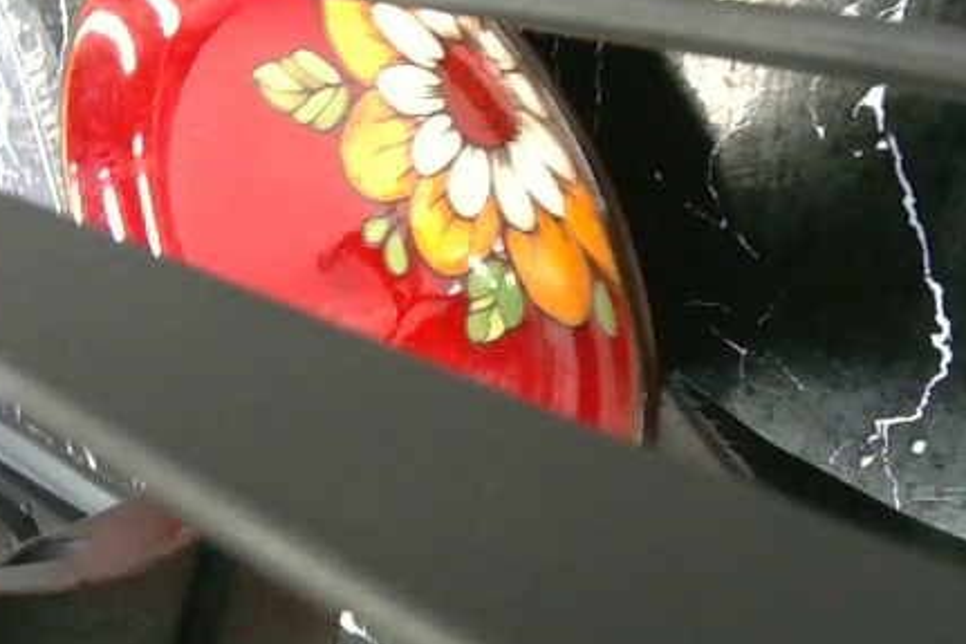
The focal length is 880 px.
How far off are the gripper fingertips from the plate @ 348,180, in m? No need to be exact. Just the number.
0.05
